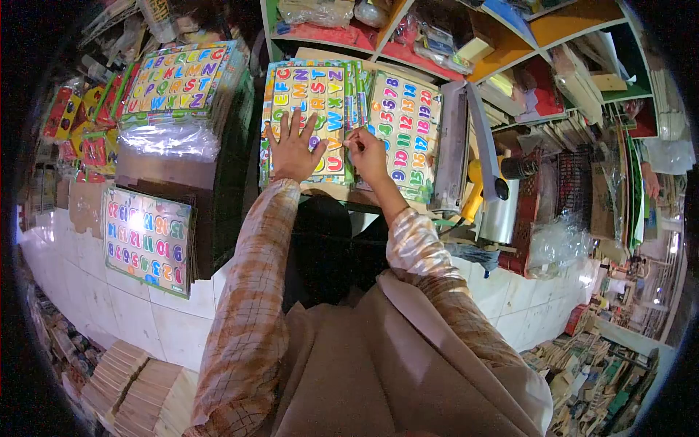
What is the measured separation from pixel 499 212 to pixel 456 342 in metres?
0.747

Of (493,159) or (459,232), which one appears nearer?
(493,159)

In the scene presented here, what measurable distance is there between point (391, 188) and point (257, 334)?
32.8 centimetres

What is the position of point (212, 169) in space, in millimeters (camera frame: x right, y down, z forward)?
(-349, -119, 436)

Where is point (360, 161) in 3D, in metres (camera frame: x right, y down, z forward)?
(0.001, -0.113, 0.421)

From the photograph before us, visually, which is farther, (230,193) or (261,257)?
(230,193)

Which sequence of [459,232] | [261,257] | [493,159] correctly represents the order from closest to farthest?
1. [261,257]
2. [493,159]
3. [459,232]

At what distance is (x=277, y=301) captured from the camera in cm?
24.9

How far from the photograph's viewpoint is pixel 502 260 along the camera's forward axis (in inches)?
34.79

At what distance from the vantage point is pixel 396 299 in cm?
29.0

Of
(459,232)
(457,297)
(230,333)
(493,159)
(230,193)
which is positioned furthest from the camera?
(459,232)

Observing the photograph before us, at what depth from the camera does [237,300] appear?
0.676 feet

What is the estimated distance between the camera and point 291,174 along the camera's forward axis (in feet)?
1.323

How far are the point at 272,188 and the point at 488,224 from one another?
0.778m

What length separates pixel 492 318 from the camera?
1.153 metres

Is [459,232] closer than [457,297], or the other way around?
[457,297]

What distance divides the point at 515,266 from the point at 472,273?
0.885 feet

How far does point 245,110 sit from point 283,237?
20.15 inches

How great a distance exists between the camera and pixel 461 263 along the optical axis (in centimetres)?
106.2

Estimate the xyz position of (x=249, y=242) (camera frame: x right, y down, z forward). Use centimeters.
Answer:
(-14.7, 3.0, 27.0)

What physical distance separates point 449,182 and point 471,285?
81.1 centimetres

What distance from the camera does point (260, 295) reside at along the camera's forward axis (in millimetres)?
228

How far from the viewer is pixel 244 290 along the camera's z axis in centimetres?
21.9
